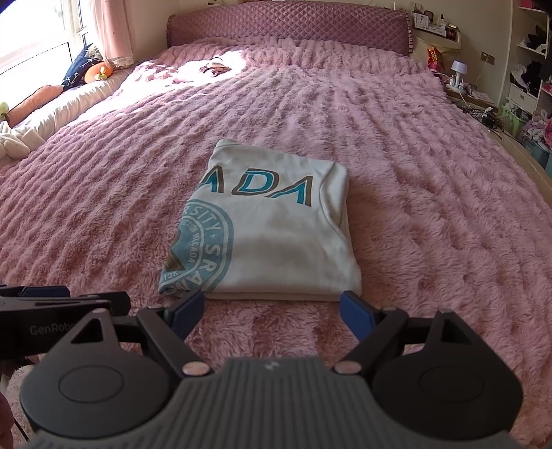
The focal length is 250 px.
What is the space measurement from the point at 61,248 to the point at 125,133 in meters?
0.481

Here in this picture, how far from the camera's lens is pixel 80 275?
32.1 cm

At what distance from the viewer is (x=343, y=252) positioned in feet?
0.973

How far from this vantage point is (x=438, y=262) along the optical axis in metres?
0.306

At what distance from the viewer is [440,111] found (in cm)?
77.2

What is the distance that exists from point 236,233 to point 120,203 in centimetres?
28.4

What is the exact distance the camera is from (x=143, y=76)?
124.6cm

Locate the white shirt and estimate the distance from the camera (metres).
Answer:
(286, 241), 0.309 metres

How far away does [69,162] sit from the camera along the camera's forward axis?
59.2 cm

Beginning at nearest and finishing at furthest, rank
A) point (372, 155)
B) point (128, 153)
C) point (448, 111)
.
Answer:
point (372, 155) → point (128, 153) → point (448, 111)

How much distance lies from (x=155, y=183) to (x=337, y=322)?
420mm

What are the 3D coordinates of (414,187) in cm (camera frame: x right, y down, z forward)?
(26.5, -8.4, 42.5)

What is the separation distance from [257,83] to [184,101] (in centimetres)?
34.2

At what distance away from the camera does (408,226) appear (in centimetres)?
35.4

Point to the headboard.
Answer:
(286, 27)

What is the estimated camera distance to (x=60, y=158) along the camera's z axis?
63.2 centimetres

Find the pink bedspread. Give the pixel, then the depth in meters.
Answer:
[431, 165], 0.483 meters

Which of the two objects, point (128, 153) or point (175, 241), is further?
point (128, 153)

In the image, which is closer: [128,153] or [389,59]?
[128,153]

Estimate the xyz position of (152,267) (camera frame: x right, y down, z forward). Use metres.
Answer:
(-0.166, 0.049, 0.331)
